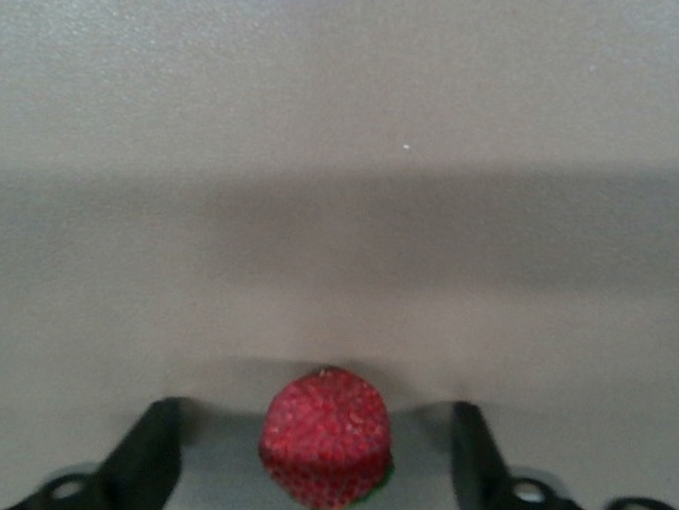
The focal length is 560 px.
Q1. Estimate the distance between the camera and the spot at pixel (x=305, y=79).
A: 12.8 centimeters
B: 6.2 centimeters
A1. A: 12.8 centimeters

Q2. So how far away from us is the spot at pixel (x=170, y=401) in this picture?
A: 15.4 centimeters
B: 3.6 centimeters
C: 7.4 centimeters
A2. A: 15.4 centimeters

Q3. I want to know how far the spot at pixel (x=274, y=35) is from the camera.
A: 6.1 centimeters
B: 12.6 centimeters
C: 3.0 centimeters
D: 1.4 centimeters
A3. B: 12.6 centimeters

Q4. Depth to the spot at pixel (x=287, y=119), please.
A: 39.5 centimeters
B: 18.9 centimeters
C: 13.1 centimeters
D: 27.3 centimeters
A4. C: 13.1 centimeters

Q5. how far is the spot at pixel (x=274, y=35) from the spot at pixel (x=305, y=79) in real life
Use cm.
A5. 1.2 centimeters

Q6. How far are the spot at pixel (x=327, y=159) and the spot at pixel (x=287, y=119) from each other in cm?
A6. 1.3 centimeters

Q7. What's the range from the camera to the spot at pixel (x=346, y=467)?
A: 7.4 centimeters
B: 2.2 centimeters
C: 4.0 centimeters
D: 13.7 centimeters
A7. D: 13.7 centimeters

